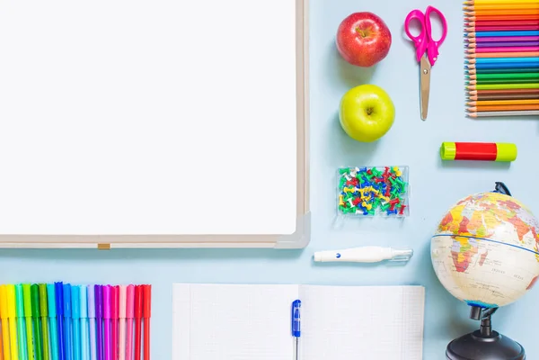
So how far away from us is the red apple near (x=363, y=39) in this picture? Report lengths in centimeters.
Somewhere near 108.7 centimeters.
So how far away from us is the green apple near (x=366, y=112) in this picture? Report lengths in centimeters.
Somewhere near 109.7 centimeters.
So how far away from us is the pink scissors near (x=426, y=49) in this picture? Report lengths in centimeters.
Somewhere near 114.2 centimeters.
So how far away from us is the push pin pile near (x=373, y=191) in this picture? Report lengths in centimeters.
Somewhere near 113.8 centimeters.
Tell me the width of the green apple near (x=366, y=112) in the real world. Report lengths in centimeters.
That'd be about 7.3 centimeters.
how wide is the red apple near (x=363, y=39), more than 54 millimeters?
Yes.
